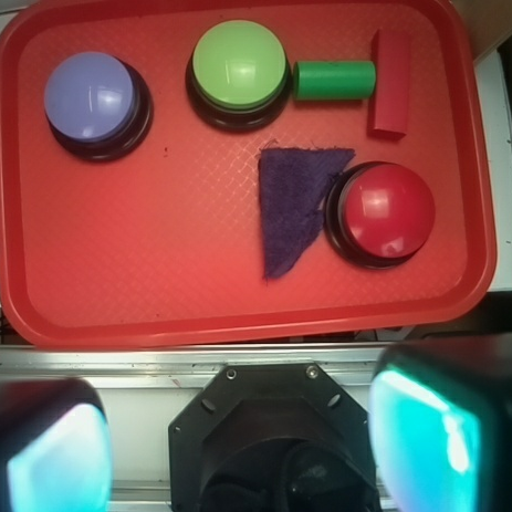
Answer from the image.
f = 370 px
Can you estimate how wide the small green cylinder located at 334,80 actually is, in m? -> 0.031 m
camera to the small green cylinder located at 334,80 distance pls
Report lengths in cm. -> 28.6 cm
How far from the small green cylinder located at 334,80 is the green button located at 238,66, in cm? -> 7.8 cm
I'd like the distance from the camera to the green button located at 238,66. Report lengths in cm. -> 27.6 cm
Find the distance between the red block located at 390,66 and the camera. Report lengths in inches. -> 11.6 in
